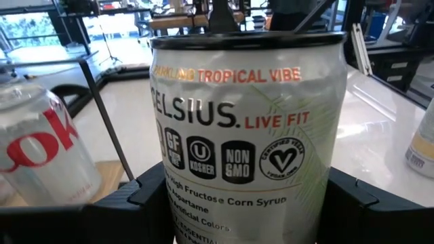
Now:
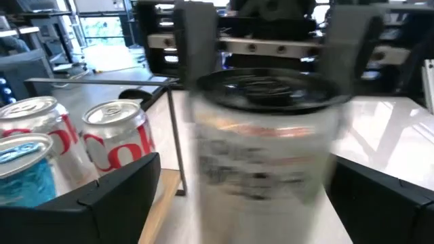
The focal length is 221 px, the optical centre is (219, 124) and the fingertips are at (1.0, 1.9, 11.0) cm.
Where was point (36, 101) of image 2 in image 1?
out of view
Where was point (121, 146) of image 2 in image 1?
[23, 137]
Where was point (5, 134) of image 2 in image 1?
out of view
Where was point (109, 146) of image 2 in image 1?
[7, 139]
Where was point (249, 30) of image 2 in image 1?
out of view
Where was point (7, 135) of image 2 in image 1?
out of view
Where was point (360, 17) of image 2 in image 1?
out of view
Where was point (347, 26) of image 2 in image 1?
out of view
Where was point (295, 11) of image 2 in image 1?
out of view
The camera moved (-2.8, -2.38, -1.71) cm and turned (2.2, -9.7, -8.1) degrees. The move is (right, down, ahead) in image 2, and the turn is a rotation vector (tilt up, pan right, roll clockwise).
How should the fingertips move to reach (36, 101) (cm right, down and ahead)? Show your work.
Match in image 1: out of view, so can't triangulate
Estimated depth ≈ 25.0 cm
Right of the camera ≈ -21.1 cm
Down from the camera ≈ -2.6 cm
From the fingertips = (right, down, depth) − fingertips = (-21.1, -2.6, 25.0) − (1.0, 1.9, 11.0) = (-22.1, -4.5, 14.0) cm
If I closed now, would that point be between the fingertips? no
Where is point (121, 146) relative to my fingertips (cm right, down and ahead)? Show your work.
Match in image 1: (23, 137)
Lens distortion: small
Without the rotation = (23, 137) rotated by (-2.2, 9.7, 8.1) degrees = (81, 121)
Disparity in x = 81 − 121 = -40 px
Pixels from centre = 81 − 219 = -138 px
Depth = (focal length × move right − pixels from centre × move ahead) / disparity = (221 × (-2.8) − (-138) × (-1.71)) / (-40) = (-618.8 − 235.98) / (-40) = -854.78 / (-40) = 21.4 cm
Right of the camera = (x − centre x) × depth / focal length = (121 − 219) × 21.4 / 221 = -9.5 cm
Down from the camera = (y − centre y) × depth / focal length = (146 − 124) × 21.4 / 221 = 2.1 cm
From the fingertips = (right, down, depth) − fingertips = (-9.5, 2.1, 21.4) − (1.0, 1.9, 11.0) = (-10.5, 0.2, 10.4) cm
If I closed now, would that point be between the fingertips? no
